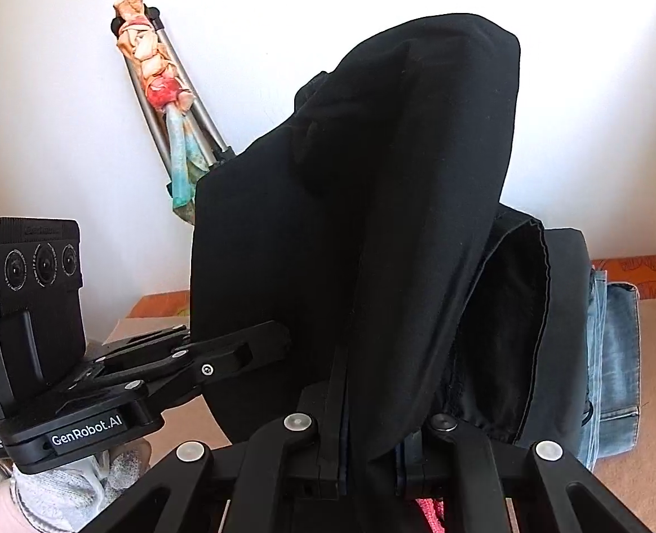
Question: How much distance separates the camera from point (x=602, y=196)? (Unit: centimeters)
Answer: 32.1 cm

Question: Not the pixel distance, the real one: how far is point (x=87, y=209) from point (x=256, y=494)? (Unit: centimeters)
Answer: 89.1 cm

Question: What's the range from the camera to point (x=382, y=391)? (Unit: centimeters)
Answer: 9.0 cm

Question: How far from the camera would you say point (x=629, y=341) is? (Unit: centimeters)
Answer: 24.2 cm

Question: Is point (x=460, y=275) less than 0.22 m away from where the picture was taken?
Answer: yes

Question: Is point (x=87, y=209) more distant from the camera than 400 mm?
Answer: yes

